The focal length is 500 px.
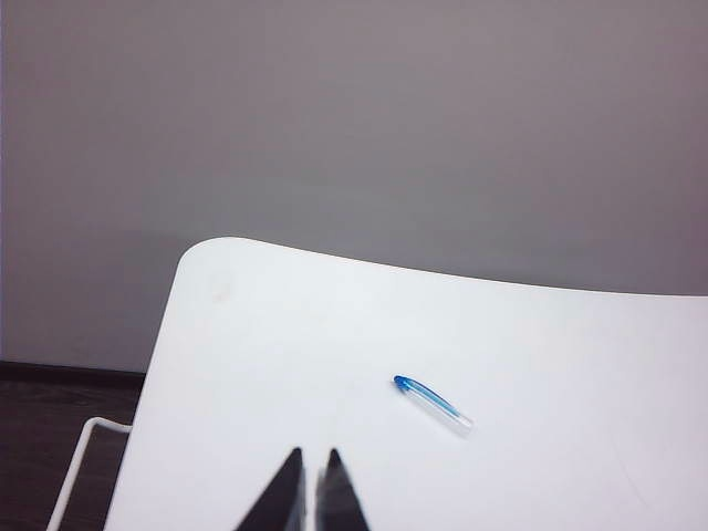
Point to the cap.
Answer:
(431, 403)

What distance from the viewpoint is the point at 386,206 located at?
751 mm

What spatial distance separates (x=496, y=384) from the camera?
0.396 meters

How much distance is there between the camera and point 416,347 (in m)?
0.410

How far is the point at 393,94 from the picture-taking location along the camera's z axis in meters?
0.643

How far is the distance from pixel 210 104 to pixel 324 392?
0.446m

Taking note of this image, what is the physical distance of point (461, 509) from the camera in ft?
1.013

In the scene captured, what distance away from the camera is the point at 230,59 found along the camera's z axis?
610mm

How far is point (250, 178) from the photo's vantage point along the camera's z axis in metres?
0.714

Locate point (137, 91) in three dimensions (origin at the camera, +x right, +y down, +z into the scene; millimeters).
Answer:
(-282, -220, 632)

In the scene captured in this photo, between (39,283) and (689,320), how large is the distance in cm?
92.3

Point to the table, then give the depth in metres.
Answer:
[254, 332], 0.387 metres

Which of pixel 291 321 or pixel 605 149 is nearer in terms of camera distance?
pixel 291 321

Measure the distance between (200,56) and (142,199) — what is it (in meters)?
0.237

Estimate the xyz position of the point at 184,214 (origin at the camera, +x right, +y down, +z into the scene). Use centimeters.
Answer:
(-26.8, -7.9, 75.2)

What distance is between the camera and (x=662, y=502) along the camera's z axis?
33.9 cm

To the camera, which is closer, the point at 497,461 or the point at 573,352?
the point at 497,461

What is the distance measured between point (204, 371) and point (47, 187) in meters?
0.531

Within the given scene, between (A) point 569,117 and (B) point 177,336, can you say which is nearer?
(B) point 177,336
